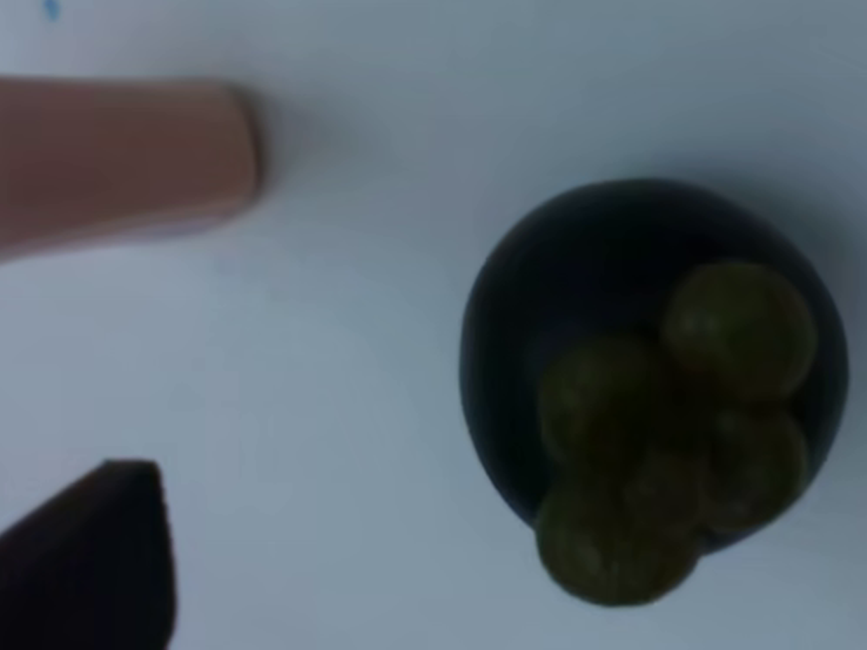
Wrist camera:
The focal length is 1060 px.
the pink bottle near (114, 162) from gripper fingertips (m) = 0.093
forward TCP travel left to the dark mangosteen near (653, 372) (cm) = 2.8
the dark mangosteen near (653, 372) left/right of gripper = right
